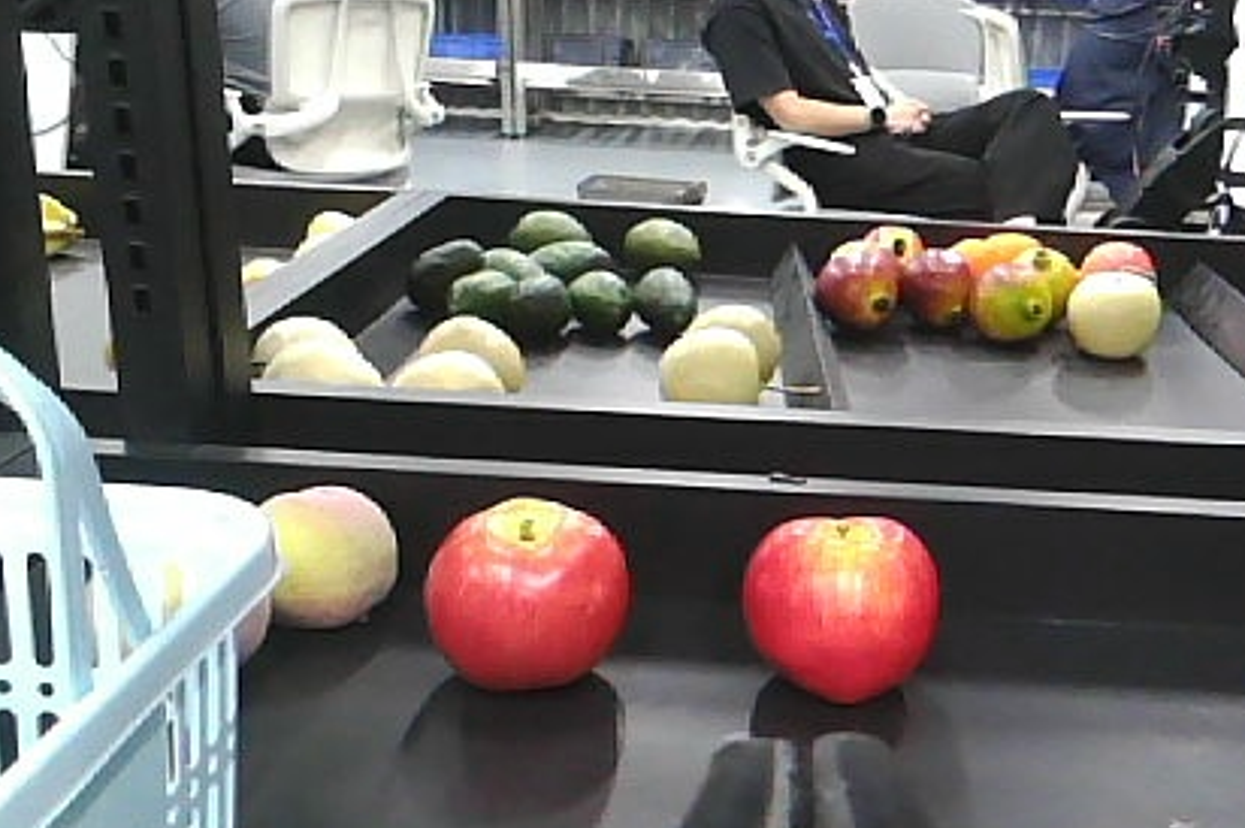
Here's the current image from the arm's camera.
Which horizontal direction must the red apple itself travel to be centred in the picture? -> Left.
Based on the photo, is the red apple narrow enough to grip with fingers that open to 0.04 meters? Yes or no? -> No.
